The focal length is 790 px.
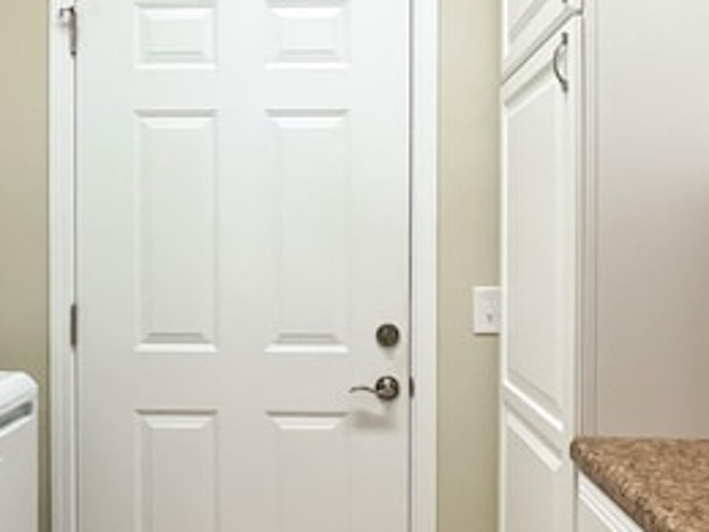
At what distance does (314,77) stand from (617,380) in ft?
3.71

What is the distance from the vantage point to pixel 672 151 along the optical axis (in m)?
1.43

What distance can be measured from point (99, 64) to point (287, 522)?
134 cm

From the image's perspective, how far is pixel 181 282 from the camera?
2091 millimetres

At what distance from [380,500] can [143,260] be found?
0.91 m

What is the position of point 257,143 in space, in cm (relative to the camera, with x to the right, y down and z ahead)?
(-26, -32, 209)

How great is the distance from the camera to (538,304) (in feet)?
5.57

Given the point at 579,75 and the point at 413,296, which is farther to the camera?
the point at 413,296

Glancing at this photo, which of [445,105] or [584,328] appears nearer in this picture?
[584,328]

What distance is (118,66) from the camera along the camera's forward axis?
2.08 meters

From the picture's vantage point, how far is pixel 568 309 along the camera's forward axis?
1469 mm

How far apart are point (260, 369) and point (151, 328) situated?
1.04ft

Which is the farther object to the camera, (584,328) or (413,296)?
(413,296)

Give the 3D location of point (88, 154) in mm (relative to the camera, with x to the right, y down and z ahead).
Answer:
(-721, -298, 2078)

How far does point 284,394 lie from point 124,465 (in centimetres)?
48

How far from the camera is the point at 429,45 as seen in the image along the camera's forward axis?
82.7 inches

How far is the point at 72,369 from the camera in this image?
208 centimetres

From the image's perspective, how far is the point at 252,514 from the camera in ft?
6.90

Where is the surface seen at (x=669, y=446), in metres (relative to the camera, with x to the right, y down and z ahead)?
(0.54, 0.31, 1.39)

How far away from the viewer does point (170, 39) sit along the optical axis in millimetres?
2083

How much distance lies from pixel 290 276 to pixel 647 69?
1032mm
